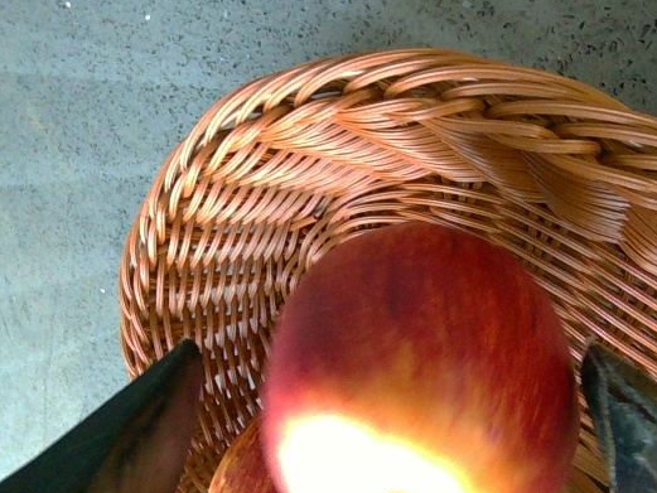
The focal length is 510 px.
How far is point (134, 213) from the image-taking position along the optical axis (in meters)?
0.307

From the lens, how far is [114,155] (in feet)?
1.006

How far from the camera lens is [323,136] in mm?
153

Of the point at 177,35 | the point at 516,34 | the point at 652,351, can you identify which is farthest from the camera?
the point at 177,35

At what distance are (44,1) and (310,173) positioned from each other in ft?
0.833

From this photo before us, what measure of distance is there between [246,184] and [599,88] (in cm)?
12.3

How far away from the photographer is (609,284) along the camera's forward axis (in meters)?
0.152

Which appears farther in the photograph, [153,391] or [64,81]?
[64,81]

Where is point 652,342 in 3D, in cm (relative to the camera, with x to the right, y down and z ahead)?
(9.8, 2.9, 14.8)

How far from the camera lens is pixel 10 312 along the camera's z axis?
422mm

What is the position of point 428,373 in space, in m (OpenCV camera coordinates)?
(0.017, 0.022, 0.087)

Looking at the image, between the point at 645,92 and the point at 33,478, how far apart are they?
18.2 centimetres

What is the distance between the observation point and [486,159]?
13.6cm

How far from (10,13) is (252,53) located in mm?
218

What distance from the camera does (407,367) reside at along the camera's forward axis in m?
0.087

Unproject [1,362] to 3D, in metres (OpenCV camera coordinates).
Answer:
(-0.291, 0.103, 0.451)

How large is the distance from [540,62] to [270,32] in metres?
0.120

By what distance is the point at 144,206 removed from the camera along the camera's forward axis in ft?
0.592

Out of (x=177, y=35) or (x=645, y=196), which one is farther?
(x=177, y=35)

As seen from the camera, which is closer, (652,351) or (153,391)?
(153,391)

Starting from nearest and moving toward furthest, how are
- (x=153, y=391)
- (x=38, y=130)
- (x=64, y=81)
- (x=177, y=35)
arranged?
(x=153, y=391) < (x=177, y=35) < (x=64, y=81) < (x=38, y=130)

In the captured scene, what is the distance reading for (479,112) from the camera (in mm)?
113

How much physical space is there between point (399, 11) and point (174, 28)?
12.8 centimetres
